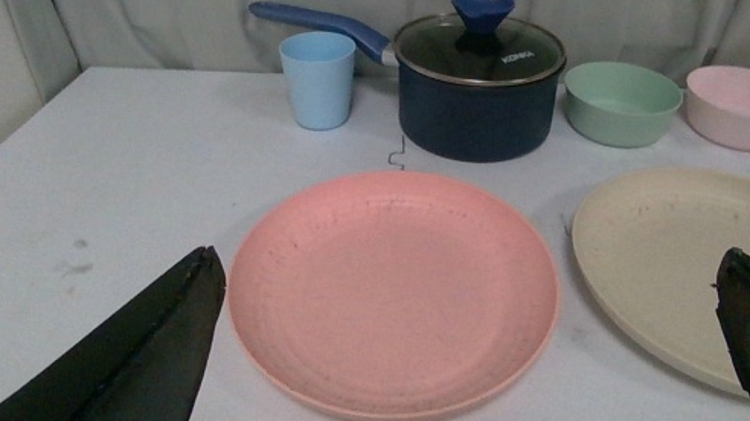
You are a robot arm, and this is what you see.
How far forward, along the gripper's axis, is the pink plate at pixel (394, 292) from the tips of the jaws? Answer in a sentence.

That'd be 9.5 inches.

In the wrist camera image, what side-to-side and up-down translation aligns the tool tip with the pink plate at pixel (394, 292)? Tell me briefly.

0.6 inches left and 10.0 inches down in the tool frame.

